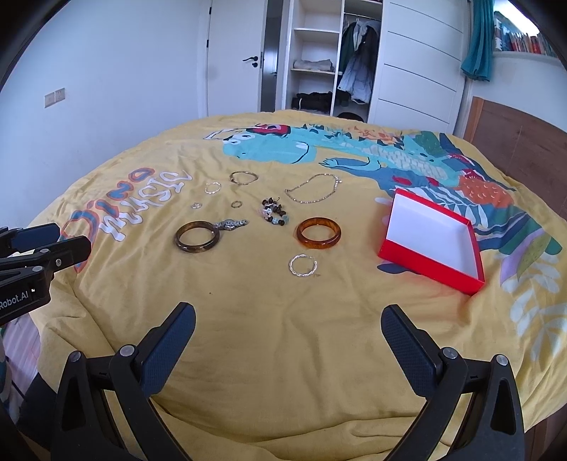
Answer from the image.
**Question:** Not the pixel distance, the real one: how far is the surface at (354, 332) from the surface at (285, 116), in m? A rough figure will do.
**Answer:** 1.19m

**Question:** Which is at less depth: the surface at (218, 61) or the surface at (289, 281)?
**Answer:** The surface at (289, 281)

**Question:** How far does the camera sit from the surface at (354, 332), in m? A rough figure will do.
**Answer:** 0.24m

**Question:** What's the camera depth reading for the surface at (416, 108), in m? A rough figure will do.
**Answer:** 1.22m

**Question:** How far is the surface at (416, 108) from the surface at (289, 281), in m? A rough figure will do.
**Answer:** 1.71m

